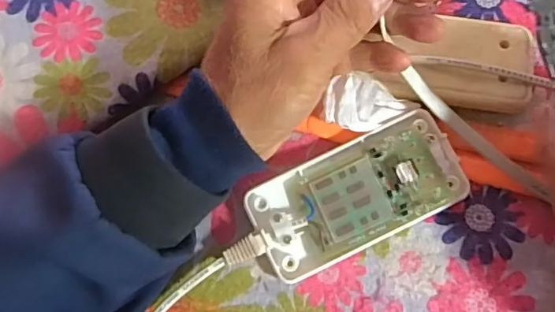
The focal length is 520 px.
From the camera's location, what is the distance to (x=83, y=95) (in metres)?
0.303

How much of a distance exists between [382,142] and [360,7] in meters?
0.090

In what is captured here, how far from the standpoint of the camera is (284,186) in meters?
0.316

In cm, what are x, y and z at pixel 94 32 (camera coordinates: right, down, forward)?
(-11.0, -7.4, 31.1)

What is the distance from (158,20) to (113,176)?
0.395 feet

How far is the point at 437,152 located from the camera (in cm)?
30.3

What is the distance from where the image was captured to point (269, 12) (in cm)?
23.8

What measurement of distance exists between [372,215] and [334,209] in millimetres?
22

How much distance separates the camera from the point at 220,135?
0.239 metres

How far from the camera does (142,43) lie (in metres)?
0.312

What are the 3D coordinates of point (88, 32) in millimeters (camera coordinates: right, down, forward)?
(-113, -74, 311)

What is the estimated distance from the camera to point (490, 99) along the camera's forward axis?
1.027 feet

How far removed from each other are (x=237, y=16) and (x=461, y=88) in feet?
0.500

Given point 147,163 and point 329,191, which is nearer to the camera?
point 147,163

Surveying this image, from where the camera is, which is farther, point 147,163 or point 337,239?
point 337,239

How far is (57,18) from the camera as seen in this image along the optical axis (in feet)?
1.029

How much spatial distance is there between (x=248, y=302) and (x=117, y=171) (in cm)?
11.6

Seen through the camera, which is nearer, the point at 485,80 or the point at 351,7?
the point at 351,7

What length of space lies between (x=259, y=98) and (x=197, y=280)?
122 mm

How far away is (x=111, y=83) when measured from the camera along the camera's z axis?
12.08 inches

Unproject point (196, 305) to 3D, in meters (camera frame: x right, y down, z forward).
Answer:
(-0.047, 0.086, 0.301)
